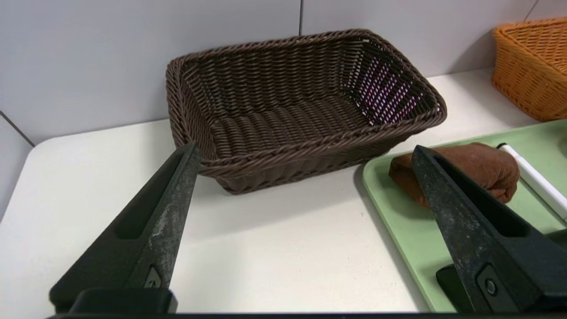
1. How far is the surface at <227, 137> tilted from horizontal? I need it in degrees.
1 degree
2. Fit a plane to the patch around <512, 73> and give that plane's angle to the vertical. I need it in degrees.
21 degrees
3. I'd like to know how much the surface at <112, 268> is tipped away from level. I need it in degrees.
18 degrees
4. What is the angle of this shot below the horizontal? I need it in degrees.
50 degrees
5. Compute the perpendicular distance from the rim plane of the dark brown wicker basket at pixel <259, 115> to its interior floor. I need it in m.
0.094 metres
